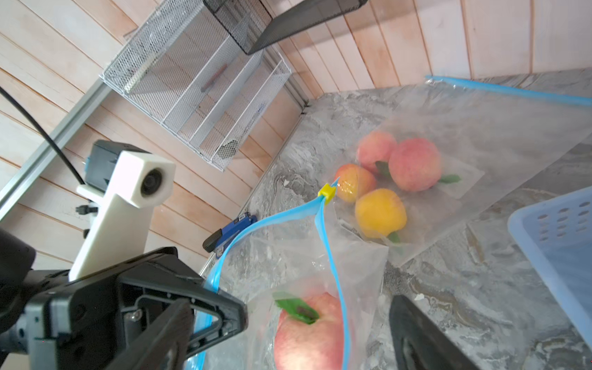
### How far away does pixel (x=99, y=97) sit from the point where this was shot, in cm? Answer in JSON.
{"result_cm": 49.3}

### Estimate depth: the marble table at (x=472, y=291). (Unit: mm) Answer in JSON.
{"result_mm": 297}

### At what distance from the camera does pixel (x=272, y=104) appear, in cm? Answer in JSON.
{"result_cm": 76.8}

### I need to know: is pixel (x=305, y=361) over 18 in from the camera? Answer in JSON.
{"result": false}

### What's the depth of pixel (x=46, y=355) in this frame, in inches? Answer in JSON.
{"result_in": 4.5}

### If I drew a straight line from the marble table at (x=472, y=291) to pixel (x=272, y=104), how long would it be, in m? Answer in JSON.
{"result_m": 0.666}

